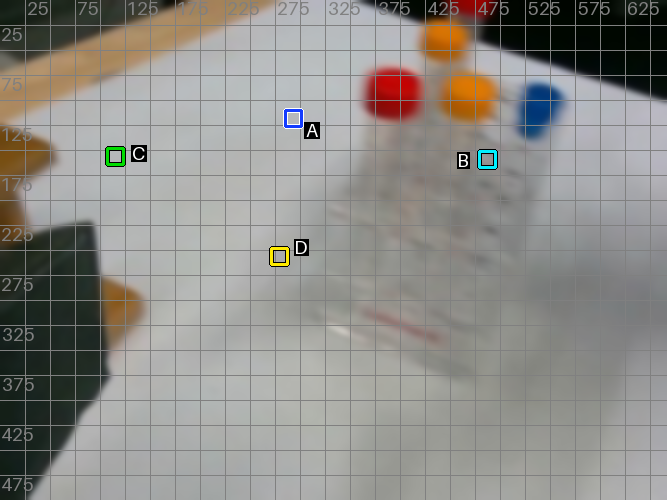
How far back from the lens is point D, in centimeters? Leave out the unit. 32.4
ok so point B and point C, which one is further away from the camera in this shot point C
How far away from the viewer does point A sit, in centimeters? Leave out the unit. 43.1
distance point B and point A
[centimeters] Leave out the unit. 18.2
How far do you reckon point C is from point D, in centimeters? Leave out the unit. 13.4
